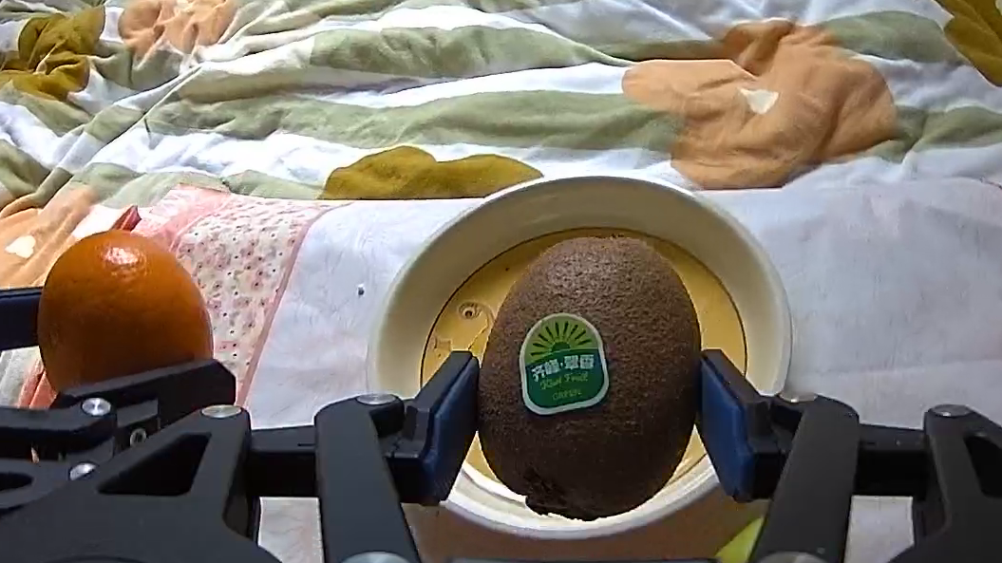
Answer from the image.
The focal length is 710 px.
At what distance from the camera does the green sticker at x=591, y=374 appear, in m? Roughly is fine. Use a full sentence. The range from the camera to the green sticker at x=591, y=374 is 0.12 m.
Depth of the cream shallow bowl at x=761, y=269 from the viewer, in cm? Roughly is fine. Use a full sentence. The range from the camera to the cream shallow bowl at x=761, y=269 is 33 cm.
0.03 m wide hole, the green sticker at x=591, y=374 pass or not yes
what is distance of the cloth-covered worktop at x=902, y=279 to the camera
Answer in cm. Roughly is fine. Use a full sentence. Along the camera's viewing axis, the cloth-covered worktop at x=902, y=279 is 35 cm out.
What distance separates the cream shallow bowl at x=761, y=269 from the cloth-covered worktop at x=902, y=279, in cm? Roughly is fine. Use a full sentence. The direct distance between the cream shallow bowl at x=761, y=269 and the cloth-covered worktop at x=902, y=279 works out to 9 cm.
